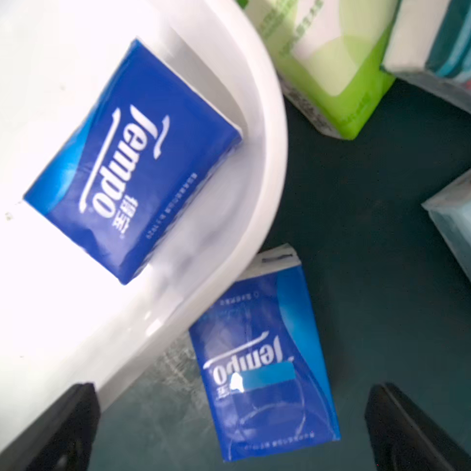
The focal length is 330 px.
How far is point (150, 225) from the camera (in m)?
0.11
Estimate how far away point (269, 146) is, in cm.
8.8
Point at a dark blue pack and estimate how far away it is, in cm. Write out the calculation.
Pixel: (135, 160)
Edge pixels: (71, 240), (190, 86)
Size in pixels = √((190 - 71)² + (240 - 86)²) = 195 px
Physical size ≈ 6.2 cm
Depth = focal length · physical size / size in pixels = 330 · 6.2 / 195 = 10.5 cm
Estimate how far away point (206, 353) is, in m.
0.13
